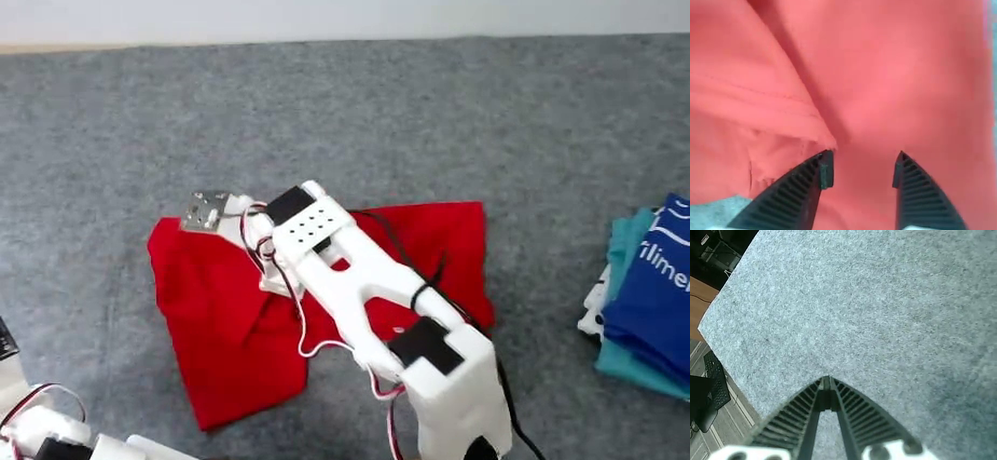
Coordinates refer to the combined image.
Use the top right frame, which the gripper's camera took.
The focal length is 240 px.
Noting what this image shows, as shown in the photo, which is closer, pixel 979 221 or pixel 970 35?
pixel 970 35

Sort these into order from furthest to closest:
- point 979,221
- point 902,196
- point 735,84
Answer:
point 979,221, point 735,84, point 902,196

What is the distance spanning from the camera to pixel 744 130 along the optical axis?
135 mm

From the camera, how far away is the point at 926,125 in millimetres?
140

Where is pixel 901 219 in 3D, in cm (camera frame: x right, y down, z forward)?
(2.0, 3.6, 8.3)

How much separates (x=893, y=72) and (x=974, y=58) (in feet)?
0.145

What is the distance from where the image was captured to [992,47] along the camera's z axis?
0.130 meters

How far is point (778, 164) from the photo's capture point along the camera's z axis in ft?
0.458

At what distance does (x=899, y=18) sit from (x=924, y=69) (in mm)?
31

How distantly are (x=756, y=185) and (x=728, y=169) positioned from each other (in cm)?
1.8

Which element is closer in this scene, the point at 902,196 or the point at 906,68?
the point at 902,196

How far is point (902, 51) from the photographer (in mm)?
131

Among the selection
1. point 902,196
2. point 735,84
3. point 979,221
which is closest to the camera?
point 902,196

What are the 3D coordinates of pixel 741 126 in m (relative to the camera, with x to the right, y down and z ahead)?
(-0.055, 0.006, 0.133)

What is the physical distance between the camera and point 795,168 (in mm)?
113

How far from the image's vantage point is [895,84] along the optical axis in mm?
135

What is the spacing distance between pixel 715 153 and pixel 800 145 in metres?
0.047

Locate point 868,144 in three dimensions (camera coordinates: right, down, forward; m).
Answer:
(0.015, 0.017, 0.143)

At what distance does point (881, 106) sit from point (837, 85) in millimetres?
27

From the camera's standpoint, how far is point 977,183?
15.4 cm

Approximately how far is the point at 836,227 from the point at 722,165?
7.8 centimetres

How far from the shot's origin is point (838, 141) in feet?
0.463

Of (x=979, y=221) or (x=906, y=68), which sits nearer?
(x=906, y=68)
